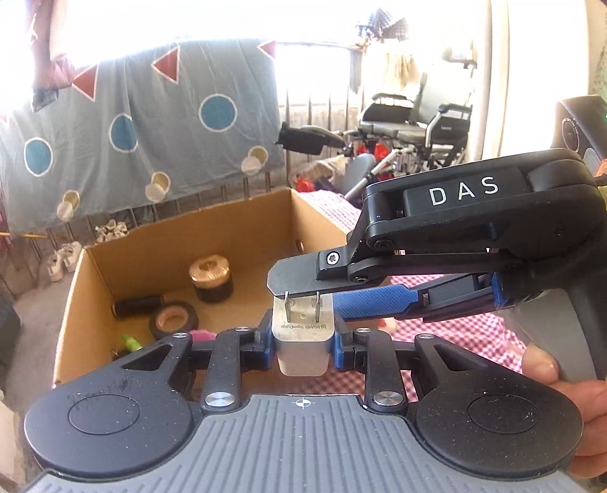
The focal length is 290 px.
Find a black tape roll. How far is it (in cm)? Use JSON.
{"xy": [173, 317], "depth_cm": 31.9}
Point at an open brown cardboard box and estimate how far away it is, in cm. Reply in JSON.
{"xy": [243, 224], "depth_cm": 37.1}
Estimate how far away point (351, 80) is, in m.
1.54
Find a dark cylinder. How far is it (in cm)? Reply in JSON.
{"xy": [139, 305], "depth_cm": 32.2}
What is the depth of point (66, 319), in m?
0.18
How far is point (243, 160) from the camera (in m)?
1.50
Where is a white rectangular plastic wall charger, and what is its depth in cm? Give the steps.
Pixel: (302, 334)
Endpoints: (273, 334), (333, 334)
Size in pixels = 333 - 273 = 60 px
Actual size ≈ 2.4 cm
Distance = focal length · actual size / size in pixels = 290 · 2.4 / 60 = 11.6 cm
